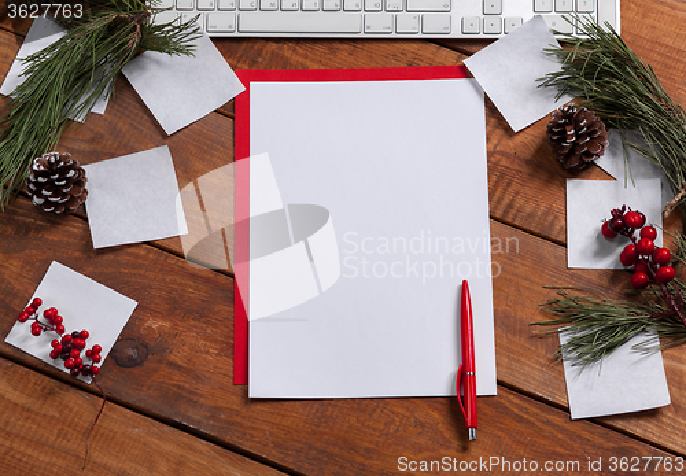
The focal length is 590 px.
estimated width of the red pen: 1.1 cm
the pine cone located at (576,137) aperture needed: 5.2 cm
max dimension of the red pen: 12.8 cm
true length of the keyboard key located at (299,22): 10.4 cm
